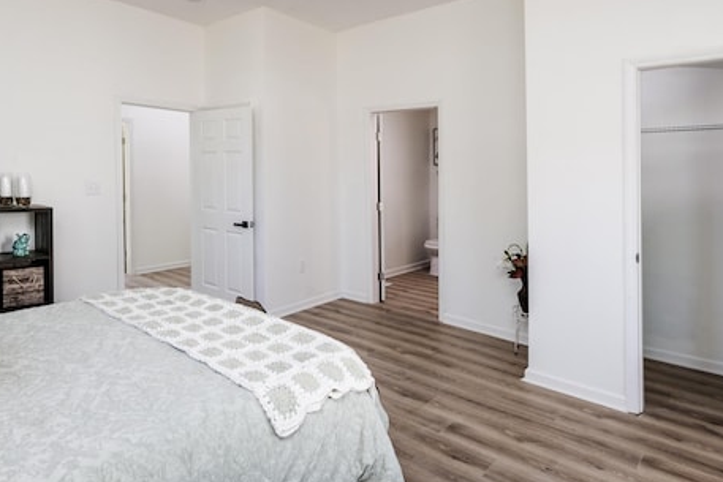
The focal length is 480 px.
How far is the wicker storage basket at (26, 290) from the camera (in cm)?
334.0
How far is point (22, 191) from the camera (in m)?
3.514
